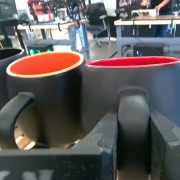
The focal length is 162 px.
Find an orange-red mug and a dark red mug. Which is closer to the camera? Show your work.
Orange-red mug: pixel (45, 85), depth ≈ 16.0 cm
Dark red mug: pixel (135, 85), depth ≈ 10.5 cm
Compare the depths: 10.5 < 16.0
Answer: dark red mug
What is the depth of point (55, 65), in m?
0.21
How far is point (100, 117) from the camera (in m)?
0.12
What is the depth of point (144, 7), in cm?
305.3
